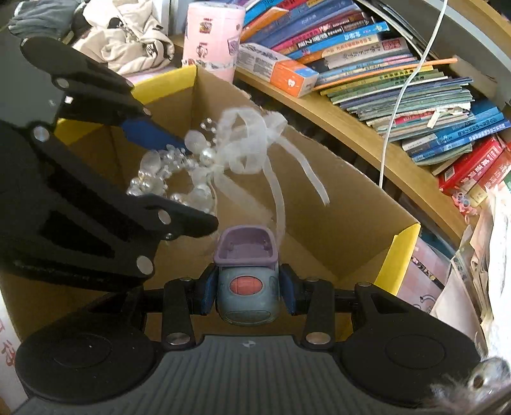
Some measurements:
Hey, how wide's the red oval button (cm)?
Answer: 1.0
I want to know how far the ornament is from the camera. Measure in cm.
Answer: 14.8
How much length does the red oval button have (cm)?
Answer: 1.7
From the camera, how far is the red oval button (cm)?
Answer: 11.5
